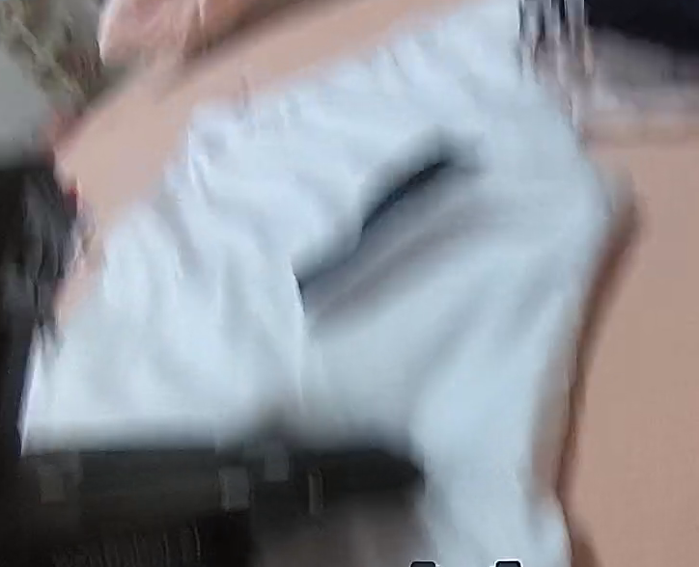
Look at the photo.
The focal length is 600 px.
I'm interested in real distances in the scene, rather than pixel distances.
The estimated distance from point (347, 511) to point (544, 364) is 0.08 metres.
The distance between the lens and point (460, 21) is 0.47 metres.
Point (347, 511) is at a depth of 0.19 metres.
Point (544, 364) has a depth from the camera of 0.18 metres.
